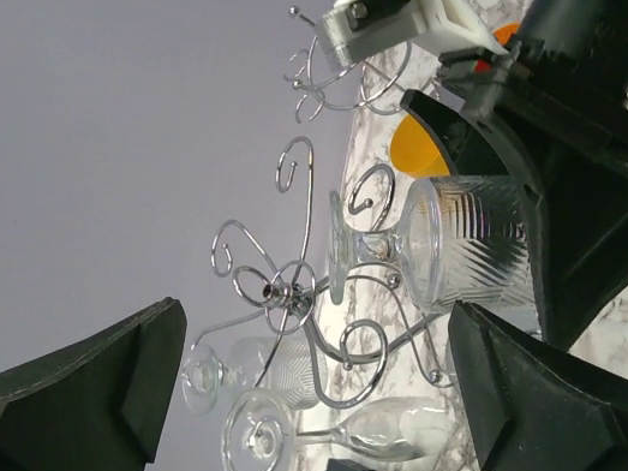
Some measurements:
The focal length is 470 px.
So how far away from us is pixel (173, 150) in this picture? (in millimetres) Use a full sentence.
Seen from the camera, pixel (173, 150) lies at a depth of 705 mm.
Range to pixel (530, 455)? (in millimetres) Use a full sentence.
Pixel (530, 455) sits 89 mm from the camera.
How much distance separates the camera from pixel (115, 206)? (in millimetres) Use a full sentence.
The range from the camera to pixel (115, 206) is 648 mm.
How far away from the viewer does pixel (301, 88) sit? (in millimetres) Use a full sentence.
Measured from the camera, pixel (301, 88) is 843 mm away.
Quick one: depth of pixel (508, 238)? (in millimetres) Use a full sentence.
Seen from the camera, pixel (508, 238) lies at a depth of 206 mm.
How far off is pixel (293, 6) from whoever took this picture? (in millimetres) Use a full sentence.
As far as I can tell, pixel (293, 6) is 848 mm from the camera.
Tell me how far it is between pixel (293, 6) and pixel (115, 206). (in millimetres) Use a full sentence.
The distance of pixel (293, 6) from pixel (115, 206) is about 476 mm.
